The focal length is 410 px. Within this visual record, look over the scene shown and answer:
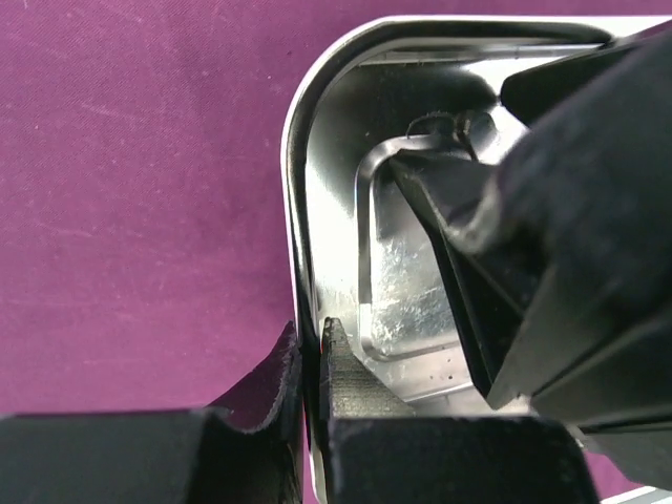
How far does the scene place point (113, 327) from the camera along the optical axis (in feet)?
0.67

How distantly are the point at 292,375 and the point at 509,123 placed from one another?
11.4cm

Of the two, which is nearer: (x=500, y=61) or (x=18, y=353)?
(x=500, y=61)

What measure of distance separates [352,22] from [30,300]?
7.57 inches

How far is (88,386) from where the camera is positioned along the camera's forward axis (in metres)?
0.21

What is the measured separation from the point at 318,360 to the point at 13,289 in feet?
0.56

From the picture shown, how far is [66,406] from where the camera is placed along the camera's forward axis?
21.8 cm

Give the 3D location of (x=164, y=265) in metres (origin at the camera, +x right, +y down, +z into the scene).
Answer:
(-0.085, 0.005, 0.195)

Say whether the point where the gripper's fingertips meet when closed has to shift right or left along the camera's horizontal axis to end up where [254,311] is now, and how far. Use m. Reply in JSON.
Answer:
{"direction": "left", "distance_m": 0.038}

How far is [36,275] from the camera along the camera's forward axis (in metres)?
0.19

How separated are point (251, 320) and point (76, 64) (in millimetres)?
135

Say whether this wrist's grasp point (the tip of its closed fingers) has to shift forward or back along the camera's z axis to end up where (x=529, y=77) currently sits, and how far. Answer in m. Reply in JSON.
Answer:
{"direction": "back", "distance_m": 0.027}

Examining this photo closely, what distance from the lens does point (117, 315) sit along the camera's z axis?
0.658 feet

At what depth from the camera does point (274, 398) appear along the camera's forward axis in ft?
0.26

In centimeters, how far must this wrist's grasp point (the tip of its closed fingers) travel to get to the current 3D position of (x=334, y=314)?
1.2

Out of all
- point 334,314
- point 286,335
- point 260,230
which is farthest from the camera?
point 260,230

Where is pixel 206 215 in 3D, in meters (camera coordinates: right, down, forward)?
(-0.063, -0.018, 0.189)

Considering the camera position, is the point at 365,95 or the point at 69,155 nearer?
the point at 365,95

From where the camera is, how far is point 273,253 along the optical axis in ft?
0.67

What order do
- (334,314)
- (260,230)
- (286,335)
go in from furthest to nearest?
(260,230) > (334,314) > (286,335)

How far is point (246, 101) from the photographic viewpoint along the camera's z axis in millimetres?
171

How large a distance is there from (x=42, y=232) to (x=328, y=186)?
0.437ft

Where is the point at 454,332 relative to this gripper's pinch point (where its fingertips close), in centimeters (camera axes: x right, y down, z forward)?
(5.5, 0.8, 2.4)

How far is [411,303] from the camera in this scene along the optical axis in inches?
6.46

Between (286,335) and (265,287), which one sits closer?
(286,335)

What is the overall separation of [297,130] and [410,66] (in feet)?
0.21

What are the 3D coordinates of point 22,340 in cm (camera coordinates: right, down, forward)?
(-15.7, 4.2, 19.8)
